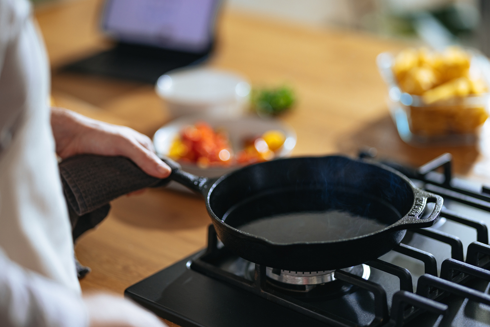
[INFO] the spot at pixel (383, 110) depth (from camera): 1.418 metres.
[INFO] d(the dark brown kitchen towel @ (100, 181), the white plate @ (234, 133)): 0.423 metres.
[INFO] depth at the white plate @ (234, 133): 1.314 metres.
